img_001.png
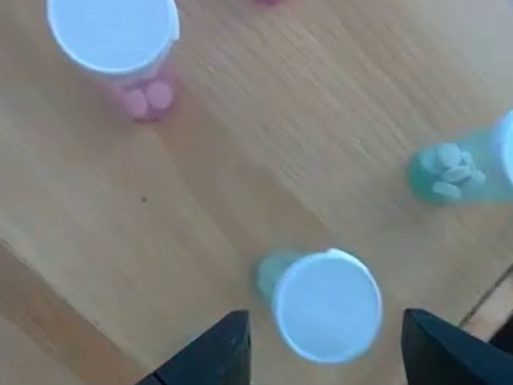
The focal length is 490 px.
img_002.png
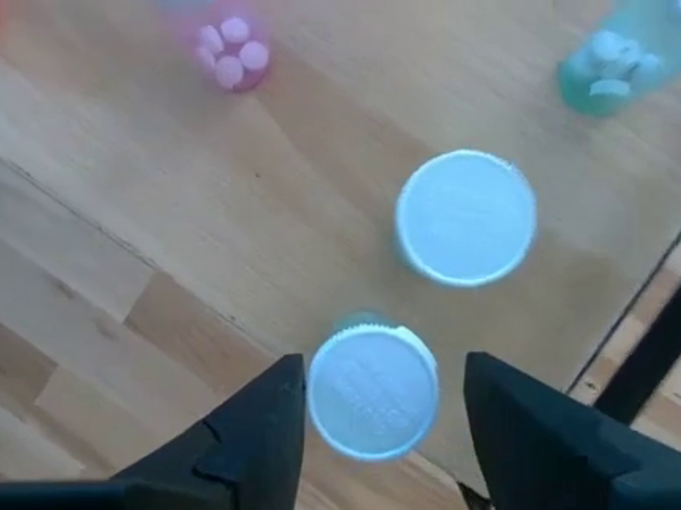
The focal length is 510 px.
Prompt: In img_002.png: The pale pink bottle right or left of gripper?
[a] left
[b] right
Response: [a]

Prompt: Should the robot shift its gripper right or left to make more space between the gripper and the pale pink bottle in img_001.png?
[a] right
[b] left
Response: [a]

